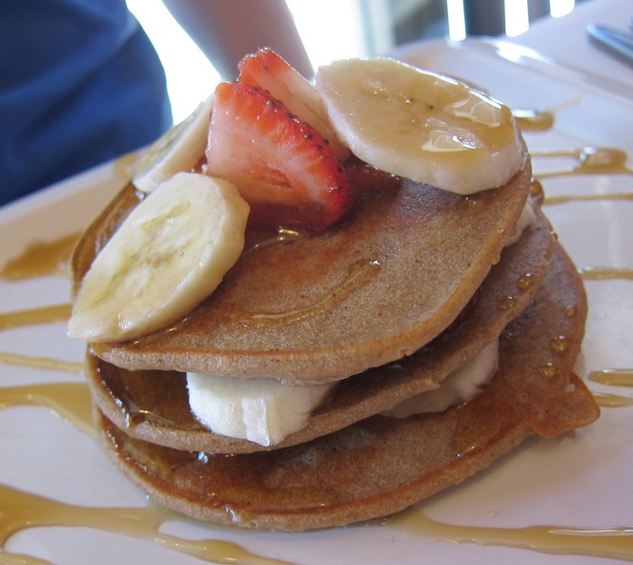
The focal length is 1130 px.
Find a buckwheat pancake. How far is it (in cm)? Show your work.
Pixel: (388, 443)
Endpoints: (174, 508), (571, 370)
Size in the image = √((571 − 174)² + (508 − 370)²) = 420 px
True size ≈ 8.5 cm
Distance from the camera = focal length × true size / size in the image = 1130 × 8.5 / 420 = 22.9 cm
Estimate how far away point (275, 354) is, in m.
0.20
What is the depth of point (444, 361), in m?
0.22
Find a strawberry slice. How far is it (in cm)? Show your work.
Pixel: (275, 160)
Endpoints: (214, 97), (335, 221)
Size in the image = √((335 − 214)² + (221 − 97)²) = 173 px
True size ≈ 3.5 cm
Distance from the camera = focal length × true size / size in the image = 1130 × 3.5 / 173 = 22.9 cm
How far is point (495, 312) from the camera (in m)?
0.23
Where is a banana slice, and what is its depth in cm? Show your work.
Pixel: (421, 125)
Endpoints: (316, 81), (520, 165)
Size in the image = √((520 − 316)² + (165 − 81)²) = 221 px
True size ≈ 4.4 cm
Distance from the camera = focal length × true size / size in the image = 1130 × 4.4 / 221 = 22.5 cm
